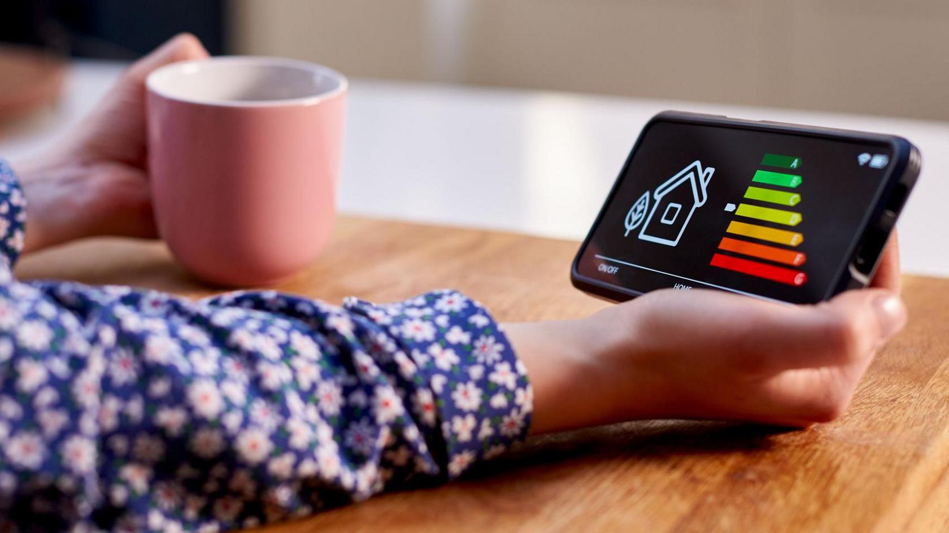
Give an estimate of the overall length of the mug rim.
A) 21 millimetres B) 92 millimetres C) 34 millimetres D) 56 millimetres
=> B
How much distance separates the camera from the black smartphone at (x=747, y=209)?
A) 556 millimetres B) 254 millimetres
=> A
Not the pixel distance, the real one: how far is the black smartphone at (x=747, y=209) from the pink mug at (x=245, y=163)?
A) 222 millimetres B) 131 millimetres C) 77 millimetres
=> A
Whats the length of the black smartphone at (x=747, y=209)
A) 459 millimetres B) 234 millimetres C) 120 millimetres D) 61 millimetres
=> C
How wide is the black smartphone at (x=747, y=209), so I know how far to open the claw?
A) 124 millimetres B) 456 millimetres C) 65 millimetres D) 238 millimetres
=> C
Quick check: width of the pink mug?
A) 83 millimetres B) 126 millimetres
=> A
